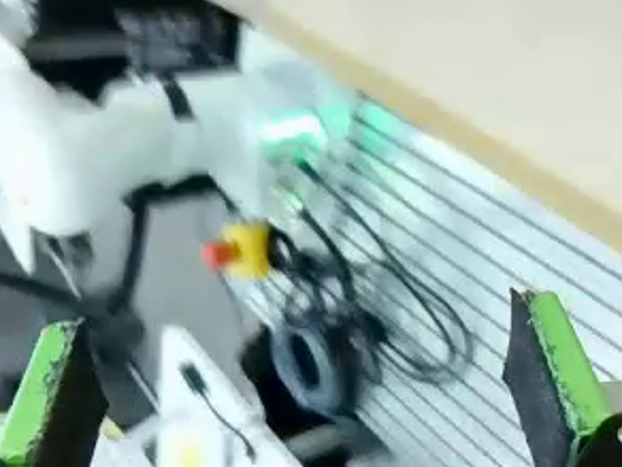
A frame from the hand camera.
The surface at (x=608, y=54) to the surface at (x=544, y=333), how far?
24.3 cm
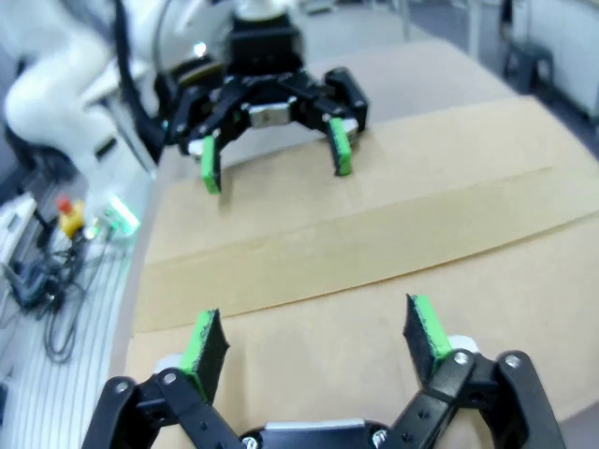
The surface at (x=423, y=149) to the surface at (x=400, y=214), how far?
8.5 cm
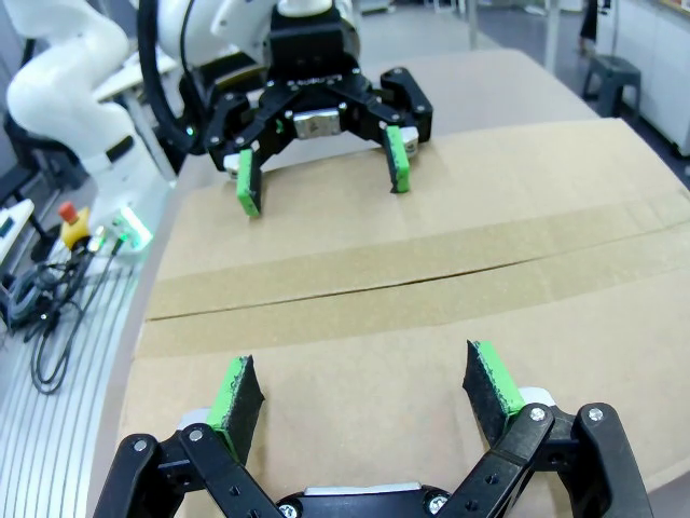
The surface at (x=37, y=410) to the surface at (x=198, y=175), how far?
41.5 cm
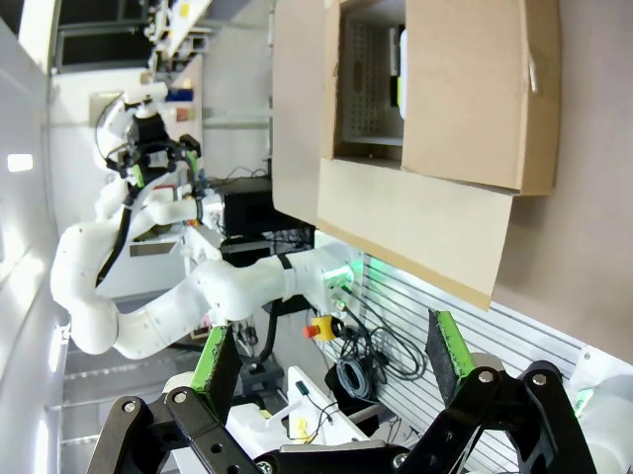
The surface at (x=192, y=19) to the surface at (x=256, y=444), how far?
153.6 cm
